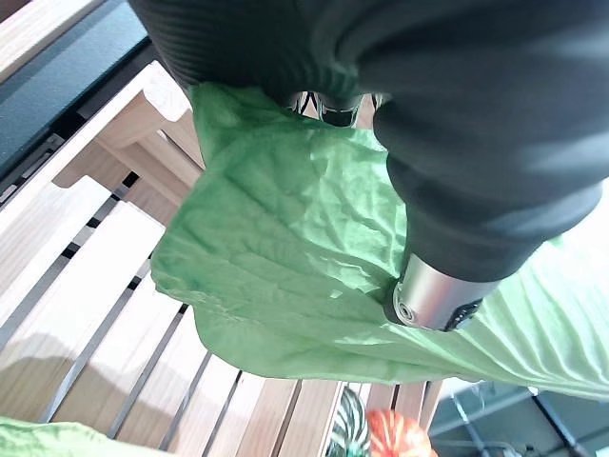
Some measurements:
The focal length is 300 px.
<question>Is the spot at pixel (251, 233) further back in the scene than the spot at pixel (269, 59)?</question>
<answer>Yes</answer>
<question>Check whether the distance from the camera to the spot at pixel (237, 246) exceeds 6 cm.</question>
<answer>Yes</answer>
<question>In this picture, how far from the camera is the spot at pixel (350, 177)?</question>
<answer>About 11.1 cm</answer>
